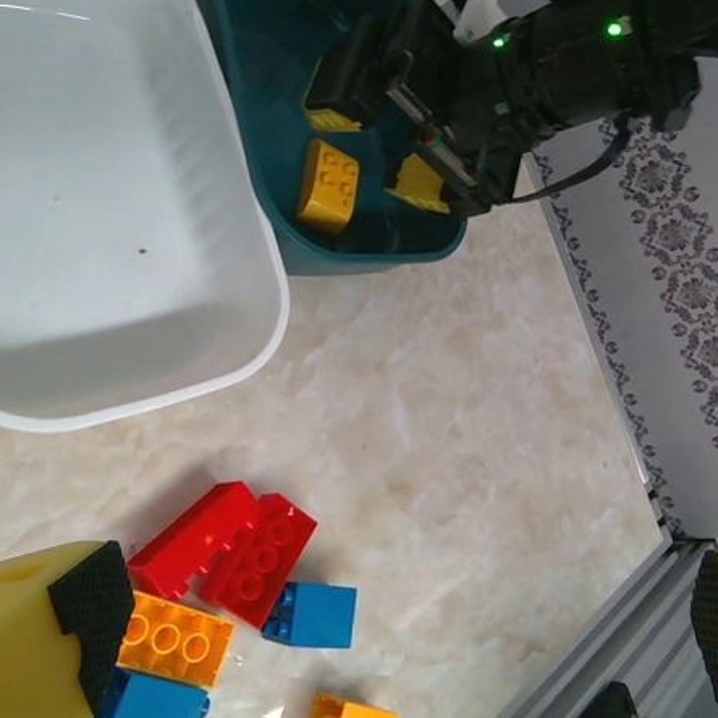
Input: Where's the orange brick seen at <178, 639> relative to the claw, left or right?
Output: Left.
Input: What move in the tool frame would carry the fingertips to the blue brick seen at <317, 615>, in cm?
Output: Left: 5.0 cm, down: 20.7 cm and forward: 17.2 cm.
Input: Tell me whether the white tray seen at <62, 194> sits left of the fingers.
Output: Yes.
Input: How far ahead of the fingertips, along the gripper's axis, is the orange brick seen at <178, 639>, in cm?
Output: 13.9 cm.
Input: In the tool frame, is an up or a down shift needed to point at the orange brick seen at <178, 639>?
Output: Down.
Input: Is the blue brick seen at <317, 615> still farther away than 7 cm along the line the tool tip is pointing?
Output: Yes.
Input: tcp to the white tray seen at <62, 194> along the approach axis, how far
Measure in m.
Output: 0.264 m.
